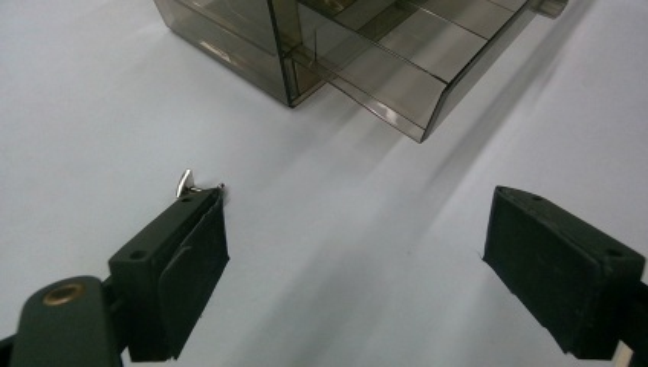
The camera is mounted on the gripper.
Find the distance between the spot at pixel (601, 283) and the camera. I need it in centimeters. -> 6.1
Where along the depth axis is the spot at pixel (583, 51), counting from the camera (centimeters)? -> 20.9
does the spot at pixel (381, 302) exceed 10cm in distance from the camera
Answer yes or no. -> yes
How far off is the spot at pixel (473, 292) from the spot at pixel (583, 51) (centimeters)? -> 18.0
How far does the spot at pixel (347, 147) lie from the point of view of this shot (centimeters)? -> 18.0
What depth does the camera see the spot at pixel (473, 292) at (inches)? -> 5.4
